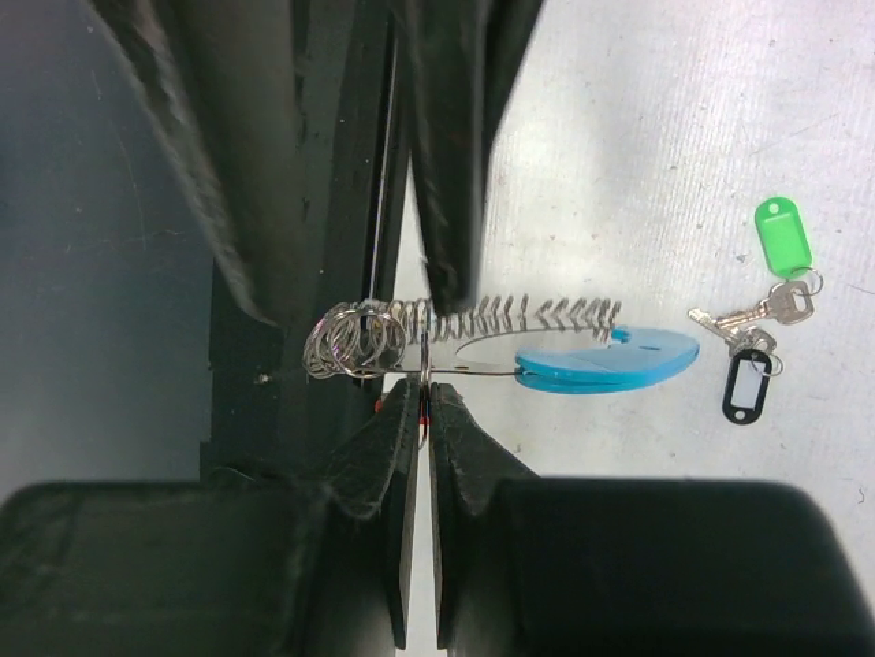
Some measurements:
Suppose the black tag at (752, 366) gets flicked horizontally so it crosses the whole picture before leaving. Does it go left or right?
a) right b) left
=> b) left
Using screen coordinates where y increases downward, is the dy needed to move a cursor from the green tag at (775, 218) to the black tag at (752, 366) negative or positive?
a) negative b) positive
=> b) positive
